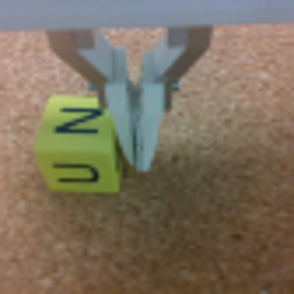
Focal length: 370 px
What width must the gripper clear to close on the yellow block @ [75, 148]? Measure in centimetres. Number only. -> 3.7
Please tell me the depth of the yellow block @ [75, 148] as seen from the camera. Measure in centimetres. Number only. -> 16.9
